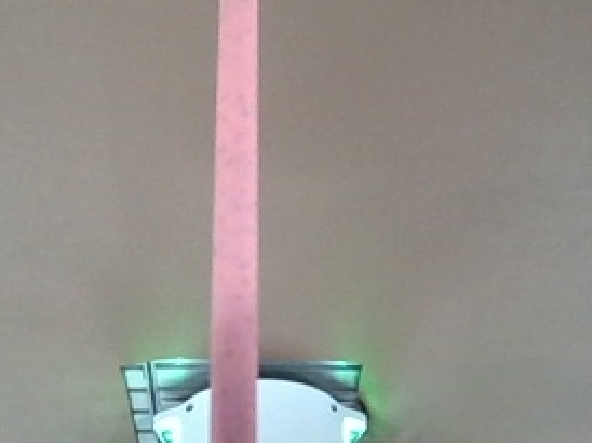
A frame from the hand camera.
Taking depth into account, pixel column 510, row 314 and pixel column 130, row 98 are 34.1 cm apart.
As the crow flies, pixel column 422, row 390 to pixel column 74, row 31 is 44.7 cm.
The direct distance between pixel column 543, row 189 and pixel column 415, row 305 works out to 14.4 cm.
